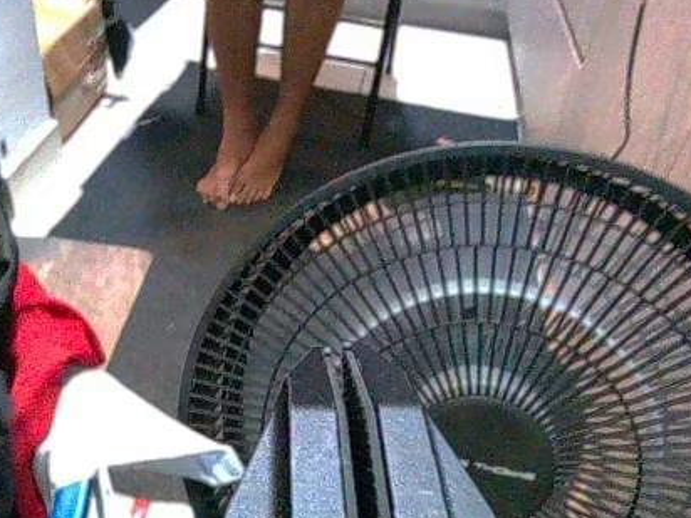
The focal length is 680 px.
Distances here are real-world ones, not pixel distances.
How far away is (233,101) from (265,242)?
1.005m

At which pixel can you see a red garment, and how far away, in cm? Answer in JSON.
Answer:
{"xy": [51, 362], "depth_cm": 30.1}

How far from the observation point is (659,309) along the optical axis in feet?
1.154

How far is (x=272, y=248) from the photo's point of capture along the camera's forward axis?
0.360 metres

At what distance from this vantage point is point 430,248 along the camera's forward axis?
1.162 feet

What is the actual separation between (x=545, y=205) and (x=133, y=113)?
4.378ft

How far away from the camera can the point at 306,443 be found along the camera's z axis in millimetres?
80

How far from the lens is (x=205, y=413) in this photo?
36.4 centimetres

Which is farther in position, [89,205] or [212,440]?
[89,205]

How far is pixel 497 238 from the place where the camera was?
350 millimetres

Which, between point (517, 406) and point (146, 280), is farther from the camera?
point (146, 280)

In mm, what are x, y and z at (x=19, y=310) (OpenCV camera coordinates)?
(-157, 25, 310)

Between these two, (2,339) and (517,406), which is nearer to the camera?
(2,339)

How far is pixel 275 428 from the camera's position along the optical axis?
3.39 inches

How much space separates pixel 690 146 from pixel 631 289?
1.659 ft

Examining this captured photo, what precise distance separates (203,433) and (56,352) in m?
0.096

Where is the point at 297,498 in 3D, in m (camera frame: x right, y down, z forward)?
(-0.005, 0.026, 0.073)

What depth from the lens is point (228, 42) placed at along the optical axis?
4.092ft
